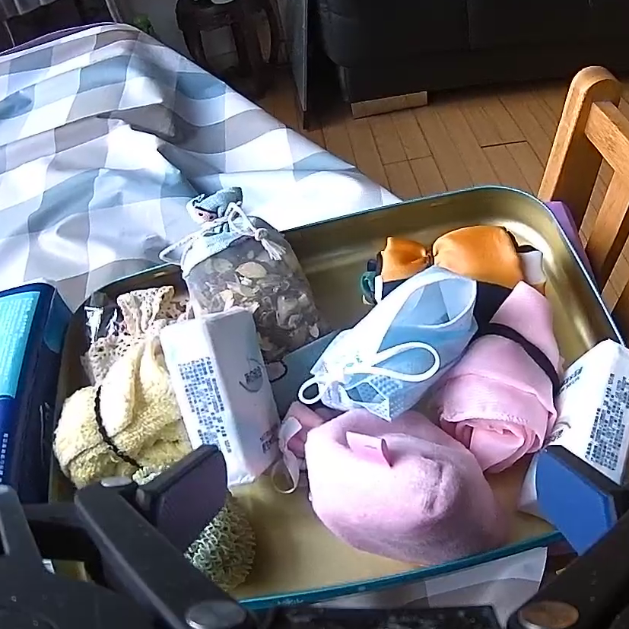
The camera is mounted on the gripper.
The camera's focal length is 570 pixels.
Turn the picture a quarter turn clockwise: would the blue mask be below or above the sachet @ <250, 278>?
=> below
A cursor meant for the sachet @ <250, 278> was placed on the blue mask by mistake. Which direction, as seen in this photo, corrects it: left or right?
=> left
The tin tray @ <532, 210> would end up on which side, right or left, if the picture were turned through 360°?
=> right
